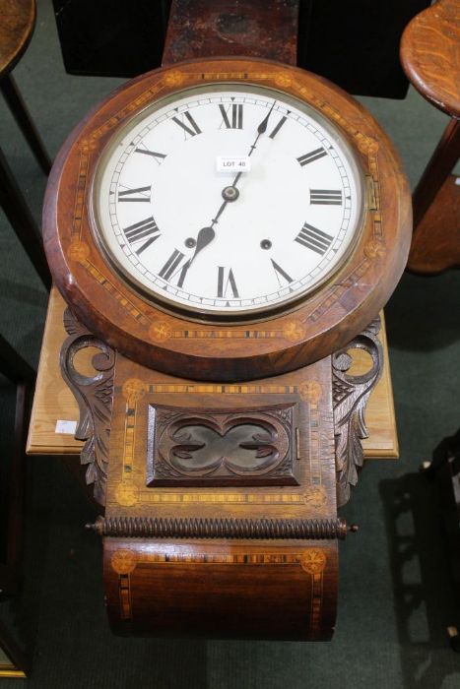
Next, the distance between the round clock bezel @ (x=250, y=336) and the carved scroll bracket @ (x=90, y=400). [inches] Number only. 8.0
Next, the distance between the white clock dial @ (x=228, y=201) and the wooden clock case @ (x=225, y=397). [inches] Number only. 9.6
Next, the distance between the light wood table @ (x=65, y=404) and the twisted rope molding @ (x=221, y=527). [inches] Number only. 14.0
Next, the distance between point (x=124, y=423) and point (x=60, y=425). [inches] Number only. 9.0
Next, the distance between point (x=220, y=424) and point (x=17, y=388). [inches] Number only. 25.0
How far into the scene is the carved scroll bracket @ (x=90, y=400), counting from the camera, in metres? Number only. 1.309
